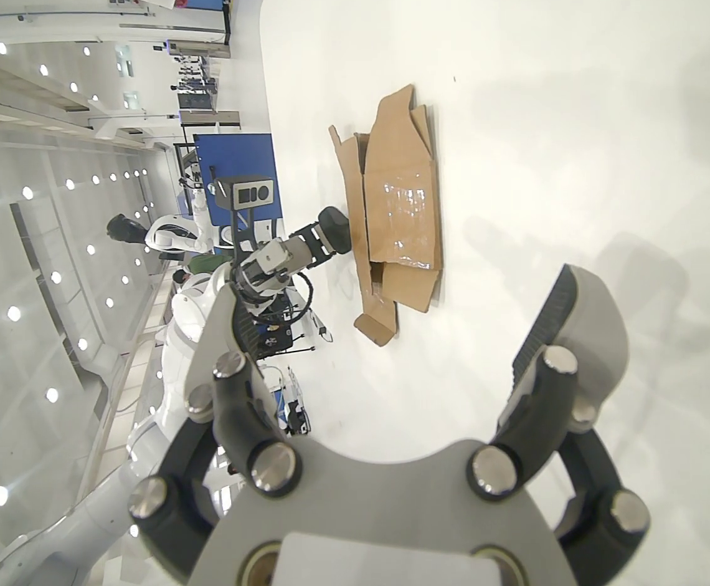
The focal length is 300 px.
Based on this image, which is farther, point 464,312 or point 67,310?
point 67,310

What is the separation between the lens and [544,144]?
0.133 m

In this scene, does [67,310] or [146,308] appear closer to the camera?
[67,310]

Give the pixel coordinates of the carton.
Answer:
(398, 199)

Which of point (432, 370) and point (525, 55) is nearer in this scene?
point (525, 55)

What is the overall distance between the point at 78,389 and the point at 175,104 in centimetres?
516.9

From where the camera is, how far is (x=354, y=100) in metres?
0.284

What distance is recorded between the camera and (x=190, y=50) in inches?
174.04

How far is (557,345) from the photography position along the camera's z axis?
7.3 centimetres

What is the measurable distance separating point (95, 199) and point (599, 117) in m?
7.367

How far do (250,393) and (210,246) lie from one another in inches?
97.39

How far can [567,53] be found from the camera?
111 mm

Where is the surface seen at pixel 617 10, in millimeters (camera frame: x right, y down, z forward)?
(103, -110, 90)

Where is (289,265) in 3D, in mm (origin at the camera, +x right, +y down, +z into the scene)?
(-71, -34, 344)

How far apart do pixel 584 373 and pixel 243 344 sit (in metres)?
0.096

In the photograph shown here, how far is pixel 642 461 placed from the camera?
0.130 meters

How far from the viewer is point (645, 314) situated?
11.4cm

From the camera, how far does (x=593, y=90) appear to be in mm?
107
